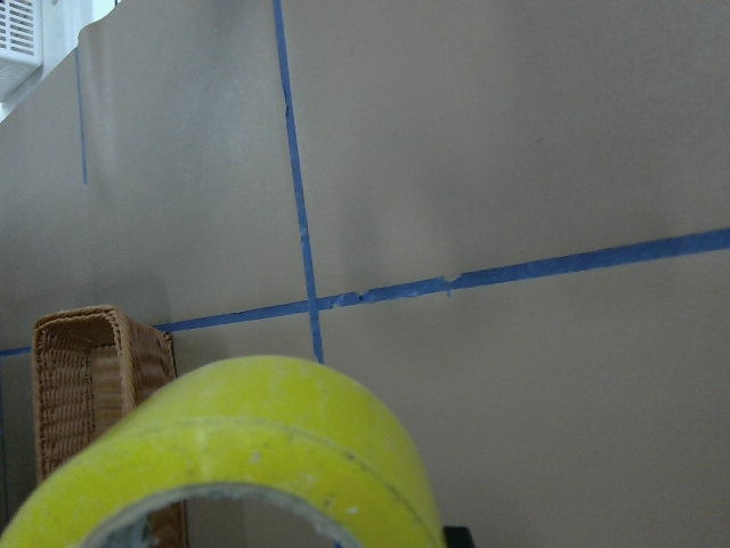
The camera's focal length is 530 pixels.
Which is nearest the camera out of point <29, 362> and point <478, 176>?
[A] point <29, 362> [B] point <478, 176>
B
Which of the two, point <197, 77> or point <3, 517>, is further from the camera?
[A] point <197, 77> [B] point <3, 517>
B
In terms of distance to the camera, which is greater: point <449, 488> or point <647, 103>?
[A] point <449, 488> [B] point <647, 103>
A
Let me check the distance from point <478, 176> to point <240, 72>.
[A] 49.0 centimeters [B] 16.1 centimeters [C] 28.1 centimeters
C
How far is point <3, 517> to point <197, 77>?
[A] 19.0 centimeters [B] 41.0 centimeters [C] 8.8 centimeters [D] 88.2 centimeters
D
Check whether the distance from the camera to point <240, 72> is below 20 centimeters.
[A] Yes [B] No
B
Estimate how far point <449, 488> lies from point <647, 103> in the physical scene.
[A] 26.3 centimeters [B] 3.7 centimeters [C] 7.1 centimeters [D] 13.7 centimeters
A
